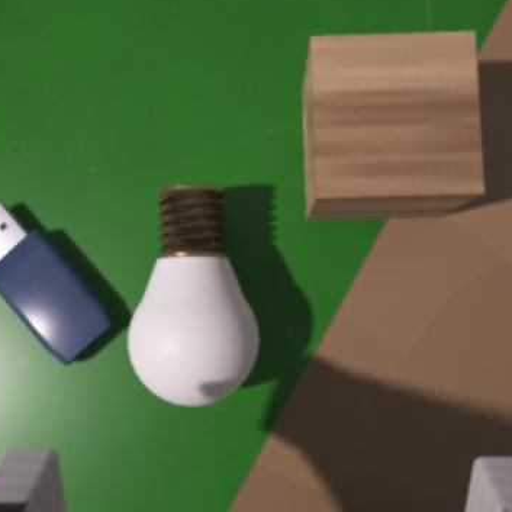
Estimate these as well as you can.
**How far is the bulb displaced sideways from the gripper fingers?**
0.016 metres to the left.

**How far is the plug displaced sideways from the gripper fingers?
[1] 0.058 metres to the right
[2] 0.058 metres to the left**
2

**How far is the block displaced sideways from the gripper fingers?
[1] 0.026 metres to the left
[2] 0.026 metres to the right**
2

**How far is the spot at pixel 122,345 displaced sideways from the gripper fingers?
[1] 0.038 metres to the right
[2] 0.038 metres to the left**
2

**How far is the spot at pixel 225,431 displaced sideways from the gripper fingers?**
0.011 metres to the left.

